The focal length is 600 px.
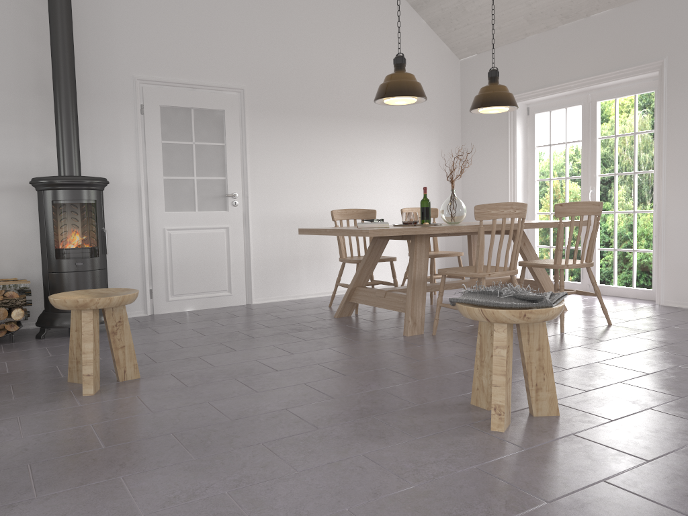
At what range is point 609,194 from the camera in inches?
226

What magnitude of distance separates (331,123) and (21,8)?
2886 mm

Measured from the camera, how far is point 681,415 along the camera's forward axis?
2426mm

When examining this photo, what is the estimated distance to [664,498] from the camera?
1.74 metres

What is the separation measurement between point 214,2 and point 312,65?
1103mm

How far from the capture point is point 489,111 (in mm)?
5120

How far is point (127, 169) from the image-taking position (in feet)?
16.9

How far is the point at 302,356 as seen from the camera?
3607 millimetres

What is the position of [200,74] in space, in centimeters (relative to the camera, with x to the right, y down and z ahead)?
(-131, -168, 543)

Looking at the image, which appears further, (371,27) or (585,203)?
(371,27)

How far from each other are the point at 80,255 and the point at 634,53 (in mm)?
4906

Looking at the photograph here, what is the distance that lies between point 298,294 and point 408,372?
3.01 metres

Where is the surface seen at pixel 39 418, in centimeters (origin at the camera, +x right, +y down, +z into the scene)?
(-132, 70, 258)

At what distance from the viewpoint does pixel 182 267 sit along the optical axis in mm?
5432

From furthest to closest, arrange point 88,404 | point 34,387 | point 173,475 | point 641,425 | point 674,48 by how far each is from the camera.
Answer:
point 674,48 → point 34,387 → point 88,404 → point 641,425 → point 173,475

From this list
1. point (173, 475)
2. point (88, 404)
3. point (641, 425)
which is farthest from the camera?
point (88, 404)

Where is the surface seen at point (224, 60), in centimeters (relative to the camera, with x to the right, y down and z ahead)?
(-112, -184, 554)

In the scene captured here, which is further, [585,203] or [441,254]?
[441,254]

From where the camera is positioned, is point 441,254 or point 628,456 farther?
point 441,254

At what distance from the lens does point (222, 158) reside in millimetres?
5605

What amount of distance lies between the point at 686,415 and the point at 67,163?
14.0ft

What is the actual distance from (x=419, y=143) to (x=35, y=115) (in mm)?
3903

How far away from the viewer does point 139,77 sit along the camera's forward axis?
5.15 m
